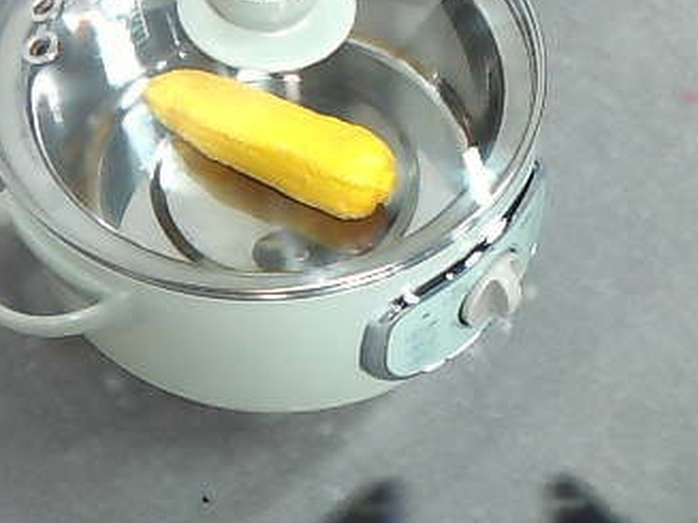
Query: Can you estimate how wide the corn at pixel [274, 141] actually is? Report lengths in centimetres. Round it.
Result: Approximately 4 centimetres.
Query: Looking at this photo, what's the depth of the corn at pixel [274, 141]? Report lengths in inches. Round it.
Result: Approximately 18 inches.
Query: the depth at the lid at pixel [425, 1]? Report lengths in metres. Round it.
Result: Approximately 0.48 metres.
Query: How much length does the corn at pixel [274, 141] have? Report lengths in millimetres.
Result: Approximately 131 millimetres.
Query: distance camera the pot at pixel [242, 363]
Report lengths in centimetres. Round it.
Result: Approximately 42 centimetres.
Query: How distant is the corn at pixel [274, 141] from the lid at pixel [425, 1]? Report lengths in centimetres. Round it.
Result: Approximately 11 centimetres.
